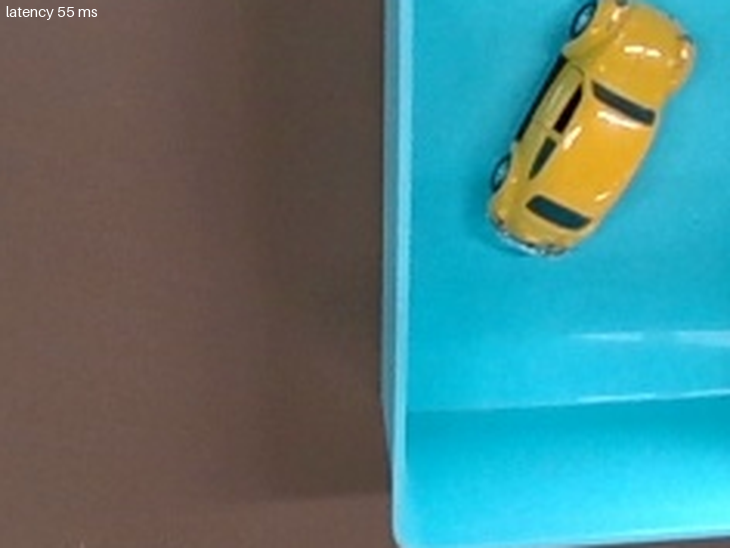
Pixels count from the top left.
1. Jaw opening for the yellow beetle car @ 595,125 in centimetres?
5.0cm
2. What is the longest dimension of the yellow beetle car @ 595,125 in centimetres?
10.7cm
